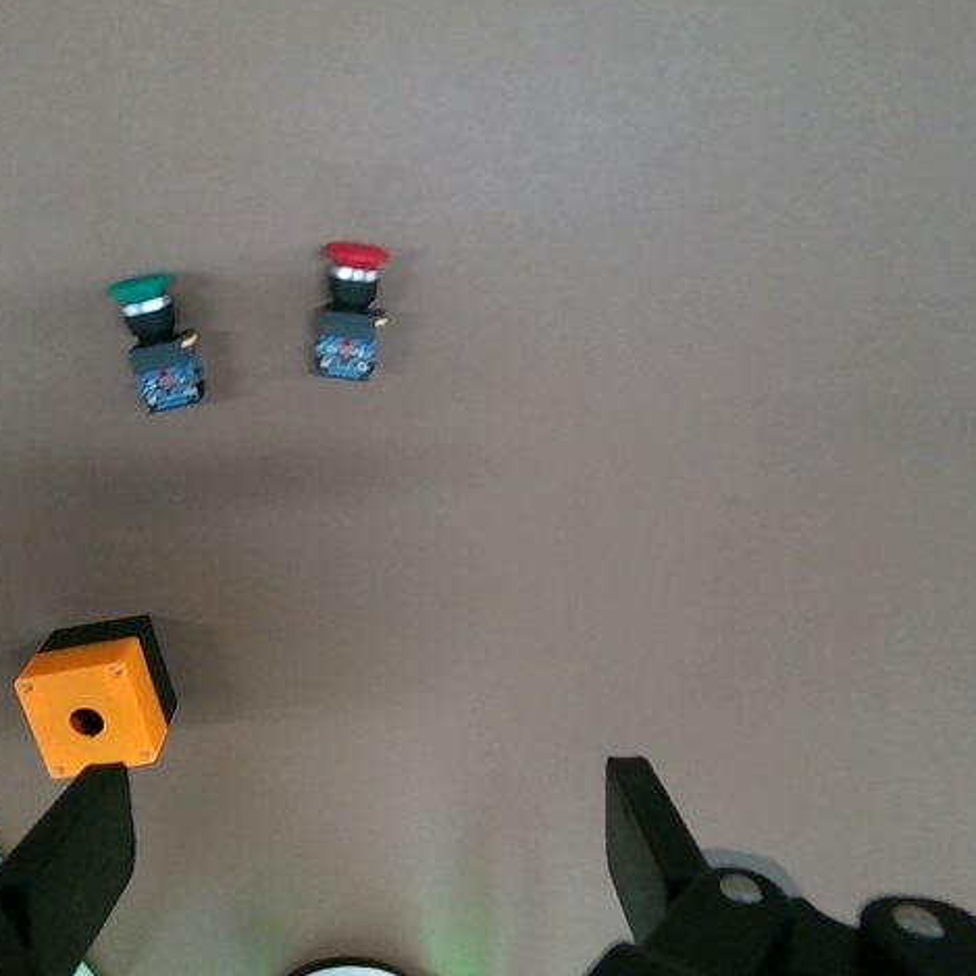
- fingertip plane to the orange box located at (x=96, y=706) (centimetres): 34
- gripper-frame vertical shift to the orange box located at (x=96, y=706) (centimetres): down: 13
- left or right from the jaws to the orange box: left
